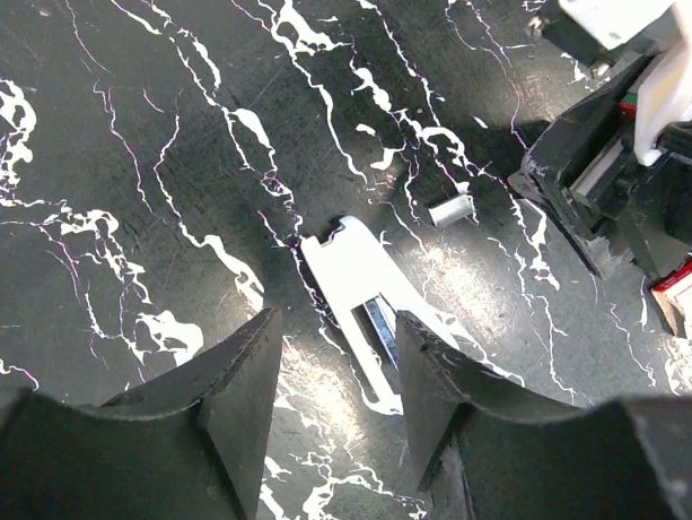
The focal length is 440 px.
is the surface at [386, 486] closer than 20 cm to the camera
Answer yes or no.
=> no
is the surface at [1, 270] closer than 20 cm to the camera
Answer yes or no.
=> no
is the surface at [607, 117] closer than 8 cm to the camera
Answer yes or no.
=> no
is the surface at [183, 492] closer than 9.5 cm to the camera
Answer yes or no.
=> yes
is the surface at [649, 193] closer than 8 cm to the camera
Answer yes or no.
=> no
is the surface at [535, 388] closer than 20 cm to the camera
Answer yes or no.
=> no
